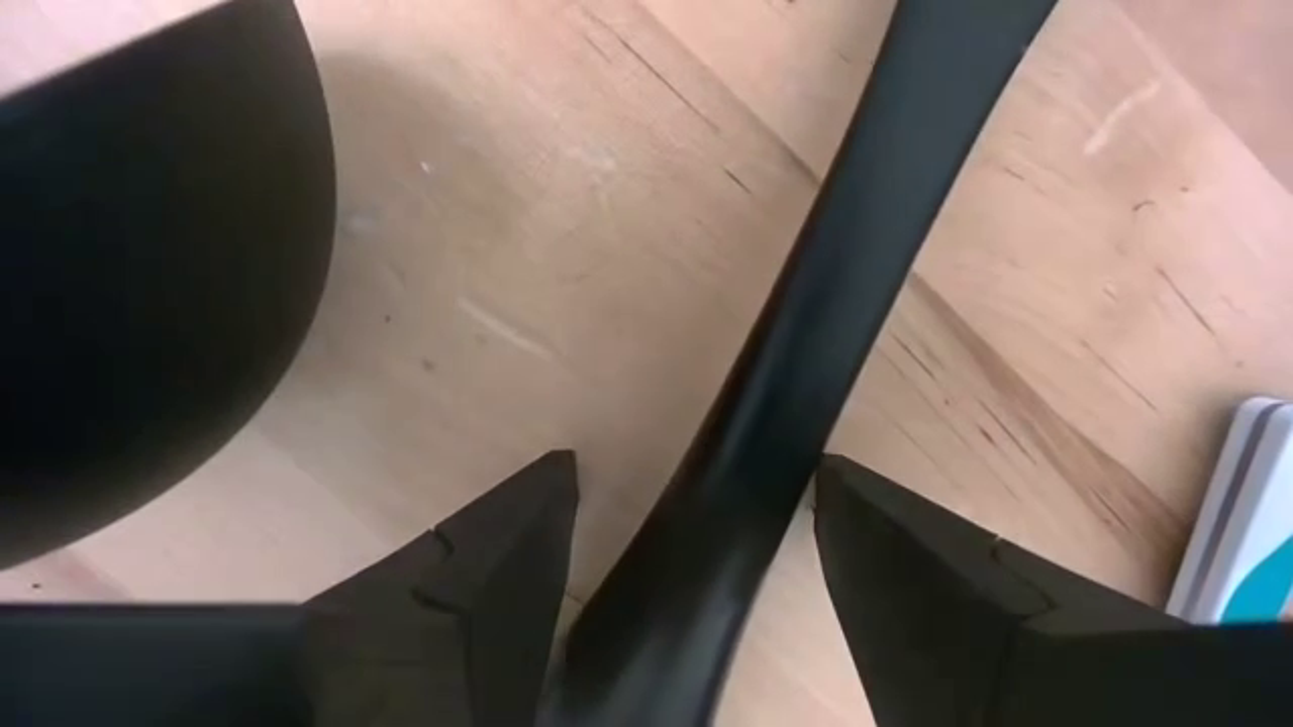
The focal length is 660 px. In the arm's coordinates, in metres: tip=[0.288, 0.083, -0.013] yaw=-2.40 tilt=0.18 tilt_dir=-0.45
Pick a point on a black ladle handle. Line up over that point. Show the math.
Black ladle handle: at (811, 384)
Where the gripper would land: (704, 480)
Gap right in the image ≈ 0.015 m
Gap up in the image ≈ 0.018 m
Image right, in the arm's axes = (cos(yaw), sin(yaw)) = (cos(-2.40), sin(-2.40)) = (-0.737, -0.675)
Image up, in the arm's axes = (-sin(yaw), cos(yaw)) = (0.675, -0.737)
Move = gap right · image right + gap up · image up = 0.015 · (-0.737, -0.675) + 0.018 · (0.675, -0.737) = (0.001, -0.023) m
Goal = tip + move = (0.288, 0.083) + (0.001, -0.023) = (0.289, 0.060) m
Distance to move = √(0.001² + (-0.023)²) = 0.023 m
Lined up before the move (within 0.02 m)? 0.023 ≥ 0.02, so no
